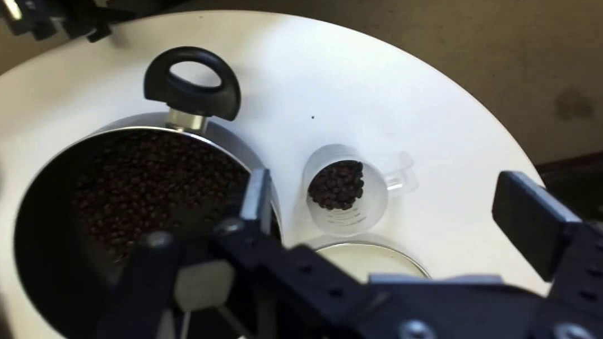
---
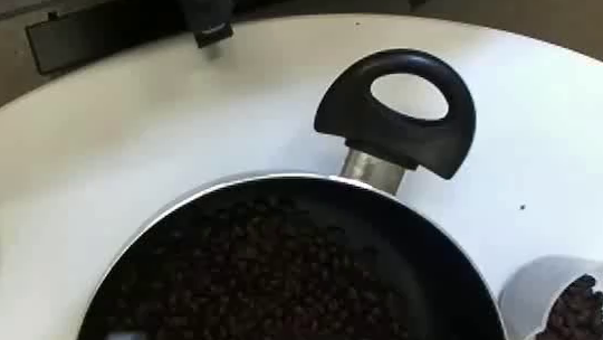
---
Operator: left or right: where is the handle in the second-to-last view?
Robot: left
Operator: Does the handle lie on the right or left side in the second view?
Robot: right
